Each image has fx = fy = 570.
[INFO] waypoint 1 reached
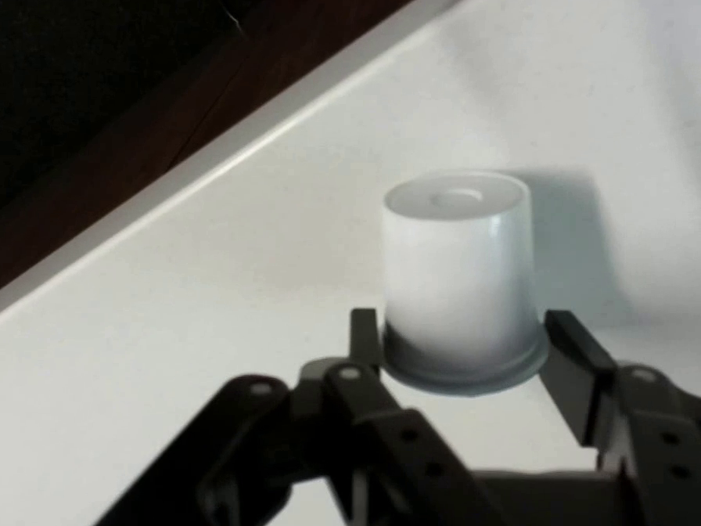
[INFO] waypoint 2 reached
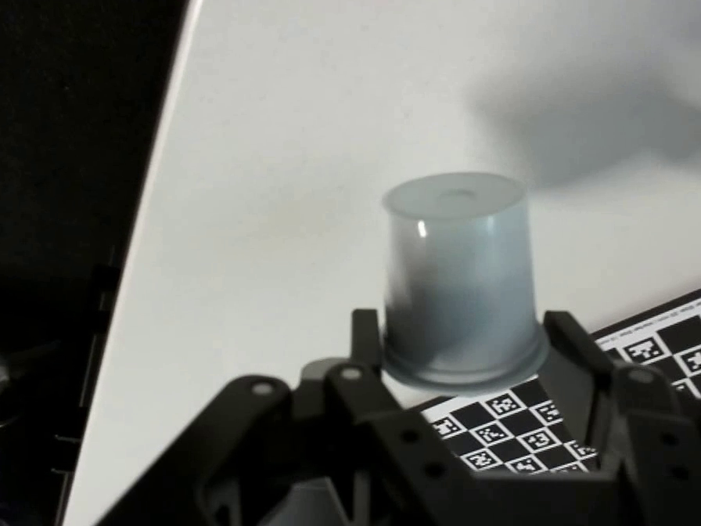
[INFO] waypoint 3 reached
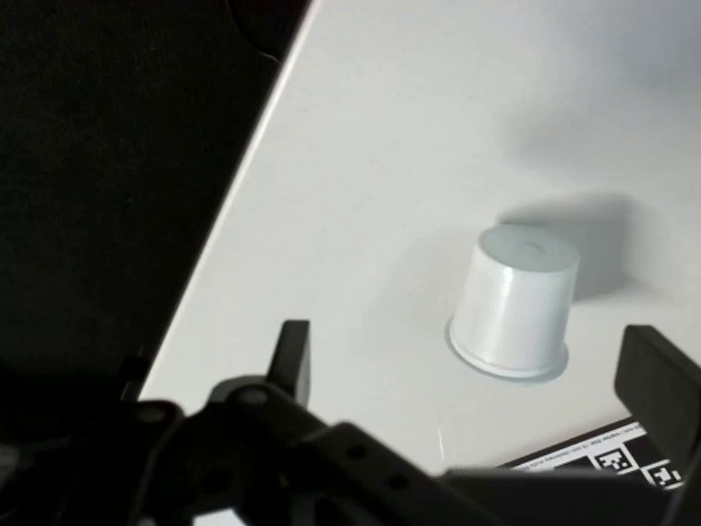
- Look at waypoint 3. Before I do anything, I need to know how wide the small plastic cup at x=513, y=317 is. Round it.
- 4 cm
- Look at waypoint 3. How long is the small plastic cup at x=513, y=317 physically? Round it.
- 6 cm
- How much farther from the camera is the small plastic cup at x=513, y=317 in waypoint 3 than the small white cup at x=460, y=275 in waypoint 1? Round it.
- 7 cm
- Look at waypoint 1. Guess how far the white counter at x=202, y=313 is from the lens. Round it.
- 20 cm
